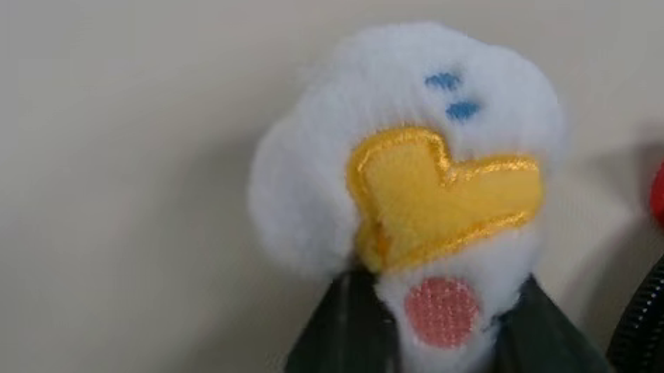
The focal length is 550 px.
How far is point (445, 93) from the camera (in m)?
0.08
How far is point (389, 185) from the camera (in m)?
0.07
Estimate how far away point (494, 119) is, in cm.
7.7
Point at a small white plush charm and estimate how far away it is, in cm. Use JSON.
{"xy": [406, 145], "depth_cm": 7.4}
